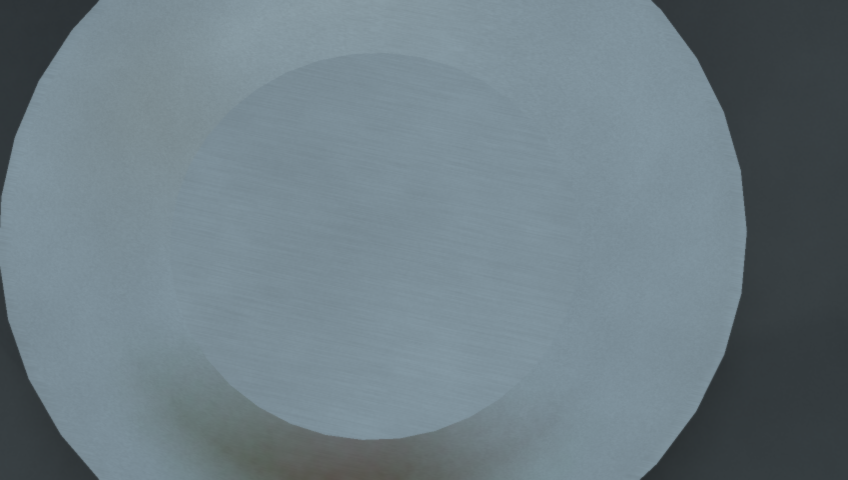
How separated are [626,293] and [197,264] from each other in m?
0.119

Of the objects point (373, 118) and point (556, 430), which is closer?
point (556, 430)

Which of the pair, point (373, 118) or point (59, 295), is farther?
point (373, 118)

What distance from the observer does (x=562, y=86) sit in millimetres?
532

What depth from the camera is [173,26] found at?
1.739 feet

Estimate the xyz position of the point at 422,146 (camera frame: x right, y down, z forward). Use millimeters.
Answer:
(0, -26, 531)

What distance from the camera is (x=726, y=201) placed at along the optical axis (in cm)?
50.5

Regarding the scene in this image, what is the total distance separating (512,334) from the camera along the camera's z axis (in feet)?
1.683

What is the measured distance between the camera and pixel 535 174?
528mm

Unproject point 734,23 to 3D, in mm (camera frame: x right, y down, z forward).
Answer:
(91, -63, 548)

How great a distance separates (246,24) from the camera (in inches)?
21.12

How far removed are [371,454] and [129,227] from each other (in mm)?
93

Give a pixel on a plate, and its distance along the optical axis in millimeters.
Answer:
(372, 239), 522 millimeters

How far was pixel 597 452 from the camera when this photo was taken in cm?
48.7

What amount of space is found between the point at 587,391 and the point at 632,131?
7.5 cm

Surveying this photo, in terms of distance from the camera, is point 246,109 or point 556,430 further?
point 246,109

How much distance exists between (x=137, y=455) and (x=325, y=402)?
53mm

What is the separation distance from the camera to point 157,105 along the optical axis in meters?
0.529
